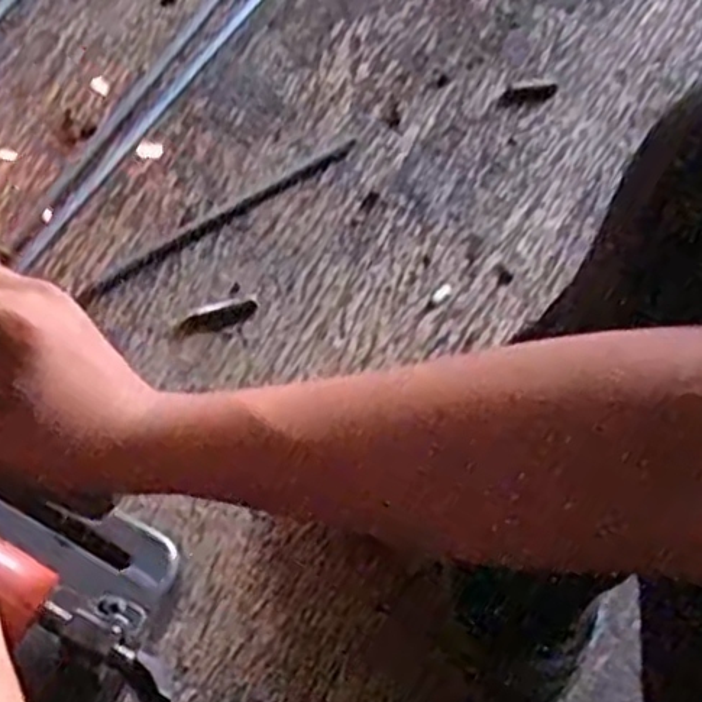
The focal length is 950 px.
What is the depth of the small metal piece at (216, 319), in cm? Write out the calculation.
Edges: (175, 328), (258, 306)
Actual size ≈ 7.2 cm
Apparent size = √((258 - 175)² + (328 - 306)²) = 86 px
Depth = focal length × actual size / apparent size = 950 × 7.2 / 86 = 79.5 cm
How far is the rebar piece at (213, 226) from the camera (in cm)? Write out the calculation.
Edges: (76, 300), (355, 140)
Actual size ≈ 28.2 cm
Apparent size = √((355 - 76)² + (300 - 140)²) = 322 px
Depth = focal length × actual size / apparent size = 950 × 28.2 / 322 = 83.2 cm
